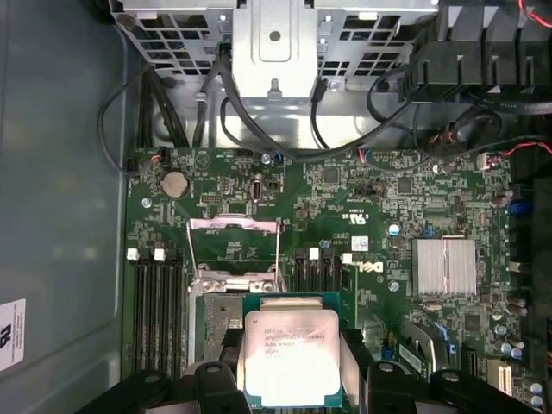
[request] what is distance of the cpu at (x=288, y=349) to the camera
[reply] Close to 0.153 meters.
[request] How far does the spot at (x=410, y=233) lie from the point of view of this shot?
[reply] 0.267 meters.
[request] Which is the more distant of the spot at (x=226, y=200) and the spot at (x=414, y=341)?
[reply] The more distant is the spot at (x=226, y=200).
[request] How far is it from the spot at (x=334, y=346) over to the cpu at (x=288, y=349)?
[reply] That's roughly 0.020 meters.
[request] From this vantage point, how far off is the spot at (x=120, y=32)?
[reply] The depth is 0.261 meters.
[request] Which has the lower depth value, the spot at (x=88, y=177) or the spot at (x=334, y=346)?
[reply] The spot at (x=334, y=346) is closer.
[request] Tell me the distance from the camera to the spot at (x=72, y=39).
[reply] About 0.201 meters.
